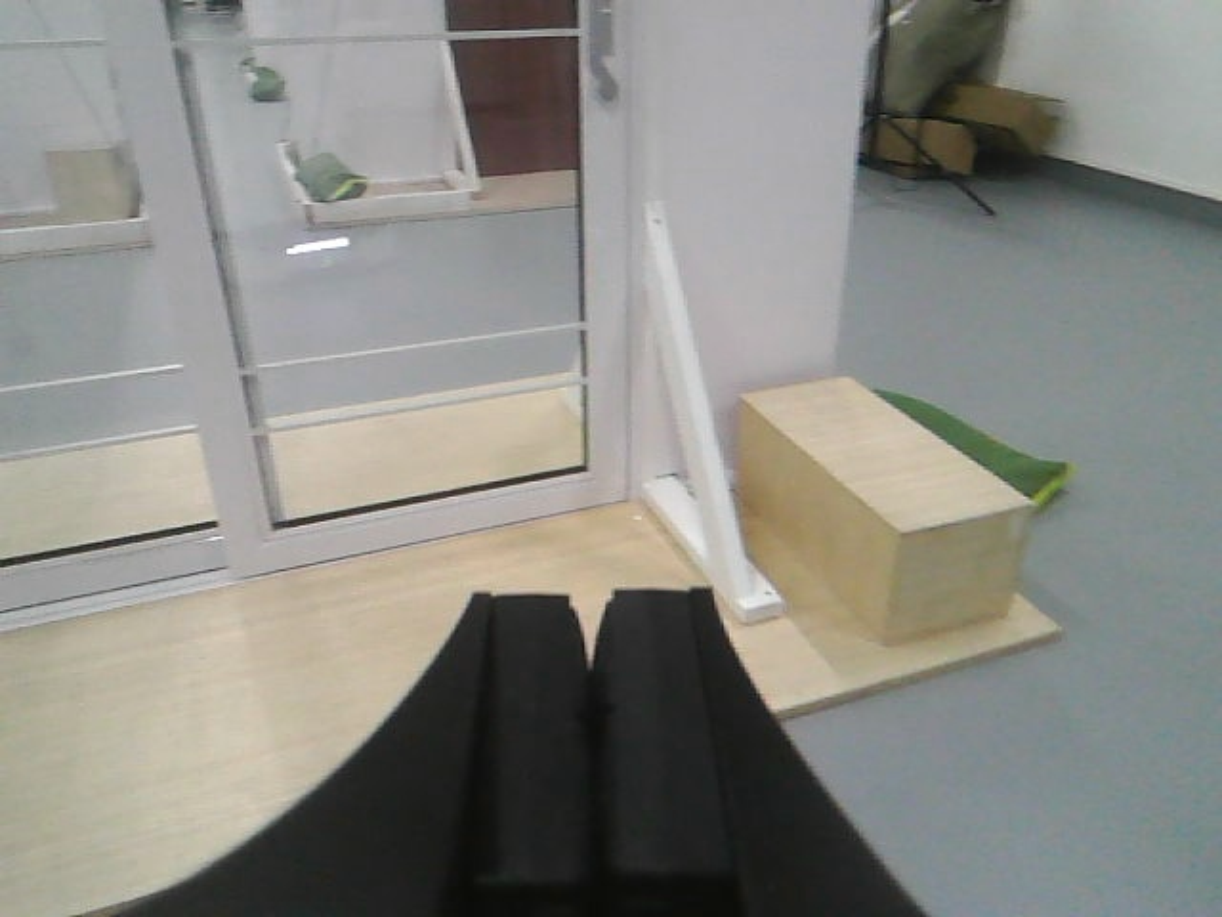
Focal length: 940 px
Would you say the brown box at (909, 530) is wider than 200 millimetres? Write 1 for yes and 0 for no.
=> 1
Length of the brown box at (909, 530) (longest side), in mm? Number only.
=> 527
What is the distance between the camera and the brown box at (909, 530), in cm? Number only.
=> 133.8
